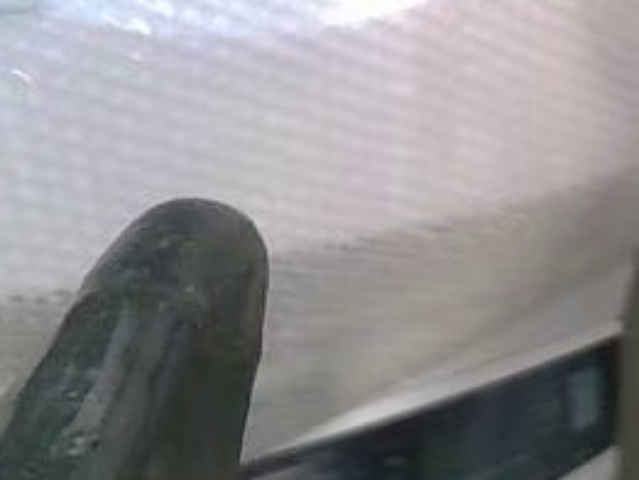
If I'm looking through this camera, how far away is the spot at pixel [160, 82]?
The depth is 0.334 m.
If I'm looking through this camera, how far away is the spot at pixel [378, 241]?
The depth is 0.415 m.
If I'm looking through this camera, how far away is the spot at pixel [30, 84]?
The depth is 0.319 m.
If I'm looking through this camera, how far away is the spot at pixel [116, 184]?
The depth is 0.346 m.
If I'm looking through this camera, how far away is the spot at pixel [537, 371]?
The depth is 0.576 m.
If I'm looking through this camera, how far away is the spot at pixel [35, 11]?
The depth is 0.312 m.
